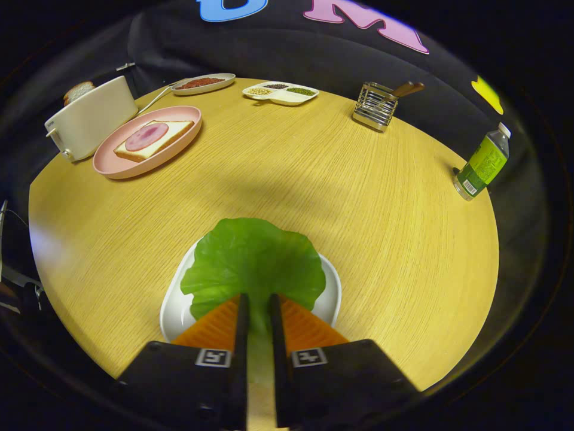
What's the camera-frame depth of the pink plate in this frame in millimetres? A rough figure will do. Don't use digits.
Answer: Two hundred fifteen millimetres.
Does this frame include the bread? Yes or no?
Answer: Yes.
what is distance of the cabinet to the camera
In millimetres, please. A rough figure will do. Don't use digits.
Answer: Cabinet not visible.
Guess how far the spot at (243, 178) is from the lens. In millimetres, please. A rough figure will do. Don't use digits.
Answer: Two hundred thirty-four millimetres.
